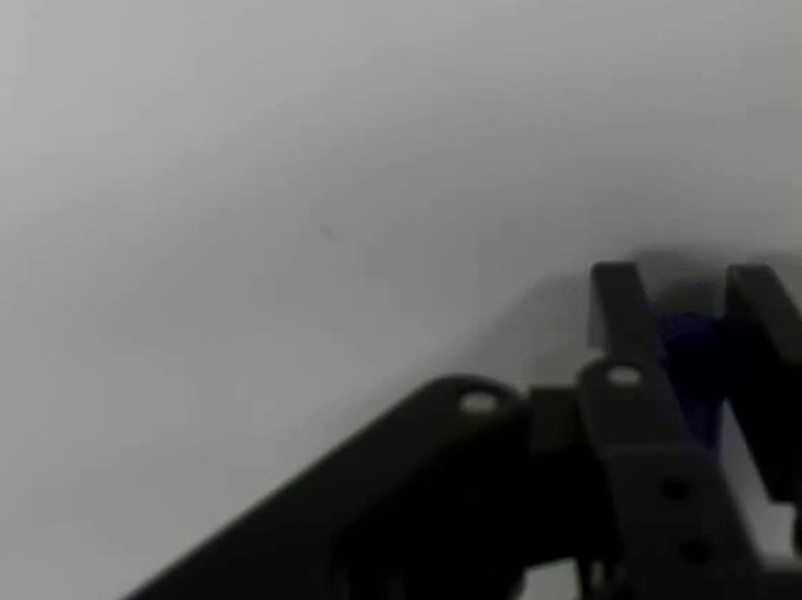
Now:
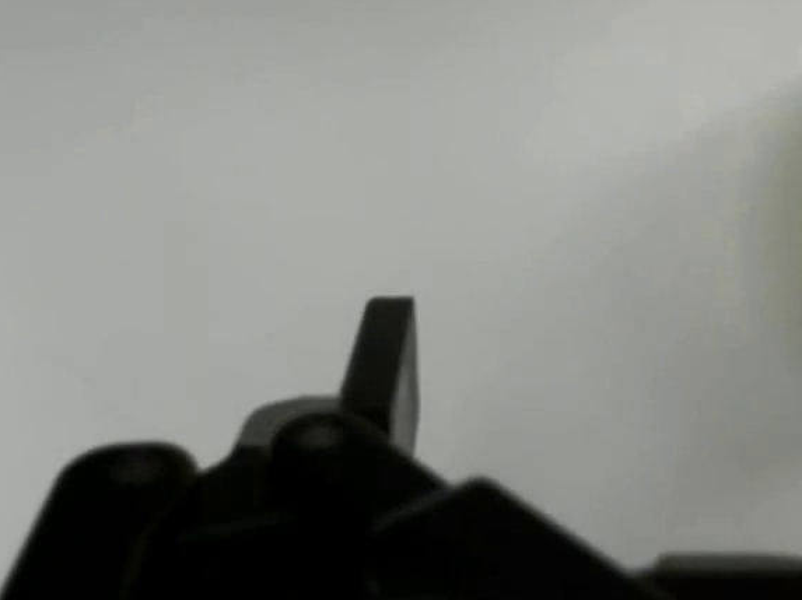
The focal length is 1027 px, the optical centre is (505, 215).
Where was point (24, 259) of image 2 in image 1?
out of view
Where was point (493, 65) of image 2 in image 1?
out of view
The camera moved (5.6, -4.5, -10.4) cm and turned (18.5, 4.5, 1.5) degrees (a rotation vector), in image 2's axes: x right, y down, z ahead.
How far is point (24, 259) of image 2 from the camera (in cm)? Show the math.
Same point in image 1: out of view, so can't triangulate
Estimated depth ≈ 27.8 cm
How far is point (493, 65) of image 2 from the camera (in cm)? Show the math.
Same point in image 1: out of view, so can't triangulate
Estimated depth ≈ 29.3 cm
